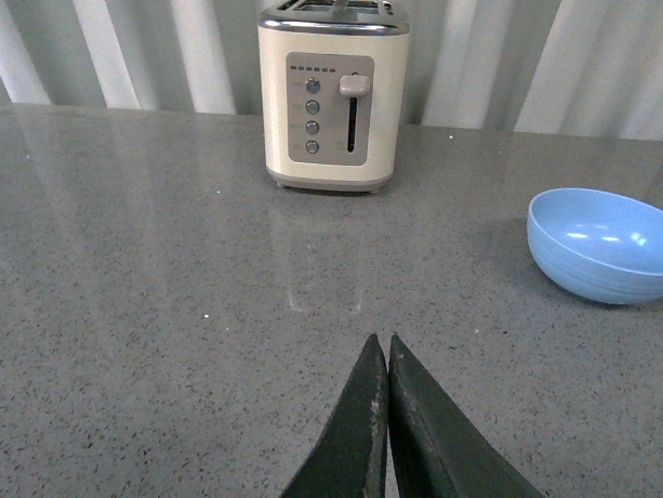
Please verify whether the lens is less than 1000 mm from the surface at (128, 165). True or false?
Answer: True.
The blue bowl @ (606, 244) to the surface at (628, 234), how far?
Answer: 20 mm.
